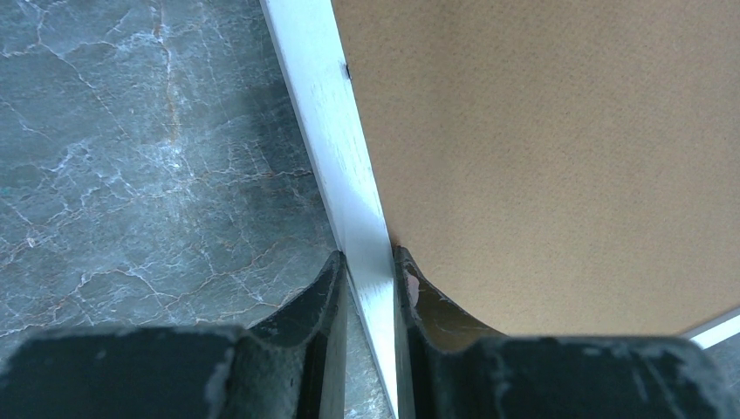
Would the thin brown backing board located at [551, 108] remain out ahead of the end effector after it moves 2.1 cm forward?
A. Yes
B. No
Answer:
A
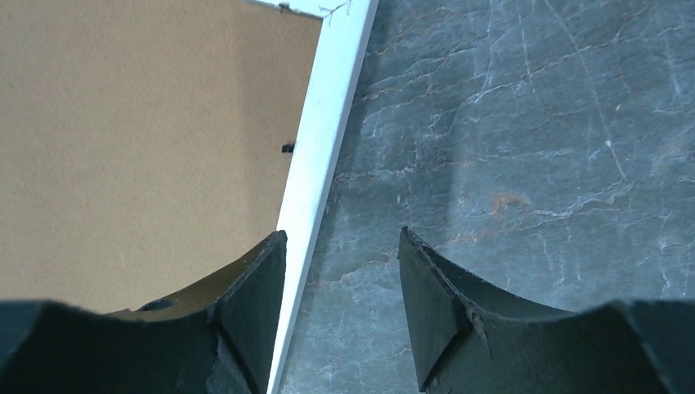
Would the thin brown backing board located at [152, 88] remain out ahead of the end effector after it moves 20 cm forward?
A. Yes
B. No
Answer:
B
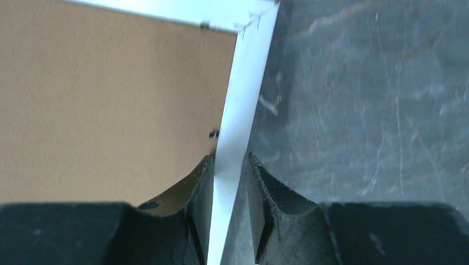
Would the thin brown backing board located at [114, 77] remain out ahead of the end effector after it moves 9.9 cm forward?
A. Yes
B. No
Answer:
B
